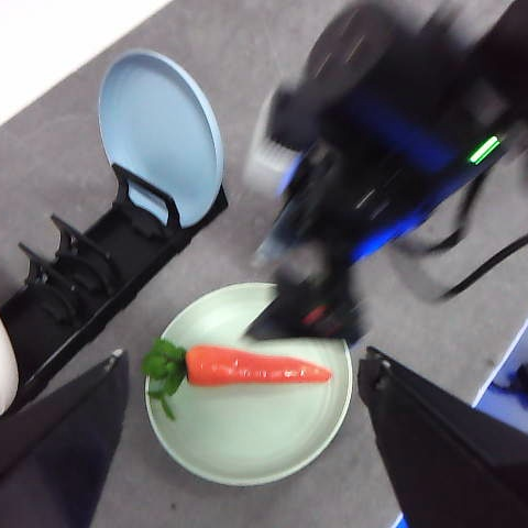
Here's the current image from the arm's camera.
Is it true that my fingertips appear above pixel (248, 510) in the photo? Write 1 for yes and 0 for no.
1
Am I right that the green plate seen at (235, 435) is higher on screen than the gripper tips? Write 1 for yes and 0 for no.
0
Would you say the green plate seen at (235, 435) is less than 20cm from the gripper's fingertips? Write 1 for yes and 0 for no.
0
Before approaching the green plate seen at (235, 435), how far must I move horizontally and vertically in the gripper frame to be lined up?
left 0.9cm, then down 24.1cm
